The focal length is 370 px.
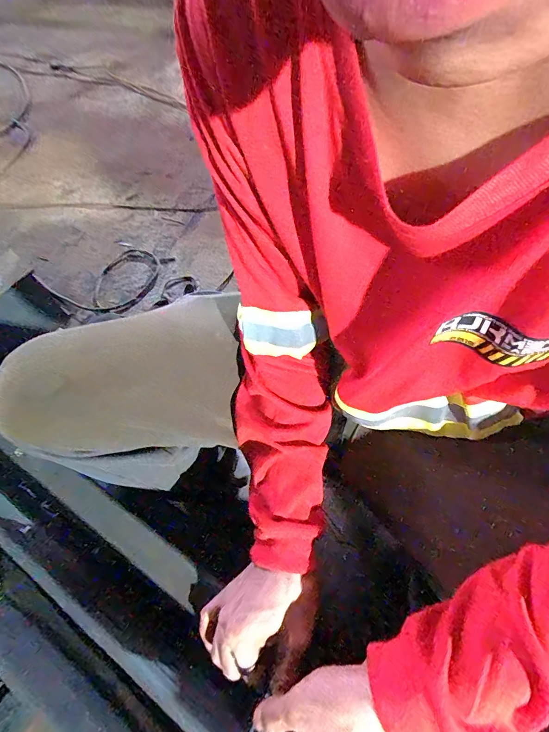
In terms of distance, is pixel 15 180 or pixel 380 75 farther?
pixel 15 180

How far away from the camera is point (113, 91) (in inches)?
65.04

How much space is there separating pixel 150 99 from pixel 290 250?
1743mm

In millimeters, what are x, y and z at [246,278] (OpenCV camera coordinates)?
(-24, -76, 319)

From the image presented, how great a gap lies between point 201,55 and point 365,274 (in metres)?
0.16

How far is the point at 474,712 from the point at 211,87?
392 millimetres

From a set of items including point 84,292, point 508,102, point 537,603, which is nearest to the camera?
point 508,102

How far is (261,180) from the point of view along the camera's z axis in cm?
23.7

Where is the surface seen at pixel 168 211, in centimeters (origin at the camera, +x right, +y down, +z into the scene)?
(-34.3, -50.2, 118.6)

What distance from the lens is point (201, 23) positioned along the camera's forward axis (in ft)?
0.63

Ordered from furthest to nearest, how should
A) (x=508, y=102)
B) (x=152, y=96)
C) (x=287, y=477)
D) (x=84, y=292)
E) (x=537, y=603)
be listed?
(x=152, y=96) → (x=84, y=292) → (x=287, y=477) → (x=537, y=603) → (x=508, y=102)

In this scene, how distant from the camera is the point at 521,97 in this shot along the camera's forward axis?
0.458 feet

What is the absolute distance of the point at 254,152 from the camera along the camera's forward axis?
0.736ft

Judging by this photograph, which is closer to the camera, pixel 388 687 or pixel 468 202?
pixel 468 202

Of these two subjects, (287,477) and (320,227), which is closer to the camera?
(320,227)

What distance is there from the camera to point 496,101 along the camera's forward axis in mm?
145

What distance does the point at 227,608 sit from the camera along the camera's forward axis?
30.9 centimetres

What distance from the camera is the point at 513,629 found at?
225mm

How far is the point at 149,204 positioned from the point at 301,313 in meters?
1.07

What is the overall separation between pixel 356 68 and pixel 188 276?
0.89 m

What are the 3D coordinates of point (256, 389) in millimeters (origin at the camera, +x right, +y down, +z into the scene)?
(-18, 23, 363)

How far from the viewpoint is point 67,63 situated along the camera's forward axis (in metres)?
1.65

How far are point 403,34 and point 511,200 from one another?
83mm
